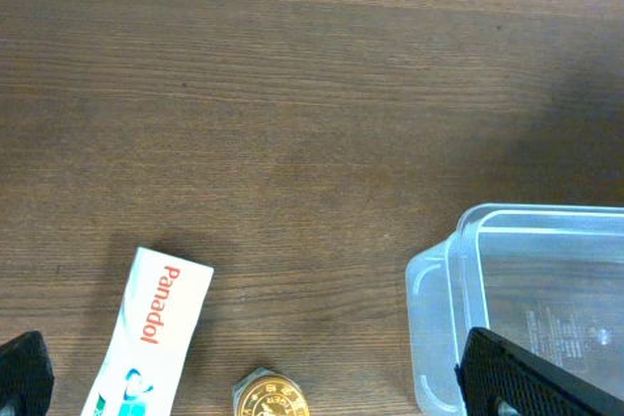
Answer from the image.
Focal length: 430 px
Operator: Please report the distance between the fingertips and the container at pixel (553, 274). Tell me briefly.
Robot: approx 32.1 cm
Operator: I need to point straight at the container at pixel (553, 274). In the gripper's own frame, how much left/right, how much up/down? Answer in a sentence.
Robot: Move the gripper 22.5 cm right and 11.9 cm down.
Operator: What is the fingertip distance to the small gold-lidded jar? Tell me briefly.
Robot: roughly 15.2 cm
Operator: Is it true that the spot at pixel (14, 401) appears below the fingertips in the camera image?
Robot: Yes.
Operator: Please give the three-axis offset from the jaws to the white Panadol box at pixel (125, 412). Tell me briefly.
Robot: 7.5 cm left, 13.8 cm down and 9.1 cm forward.
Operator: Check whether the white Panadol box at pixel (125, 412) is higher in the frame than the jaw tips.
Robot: No.
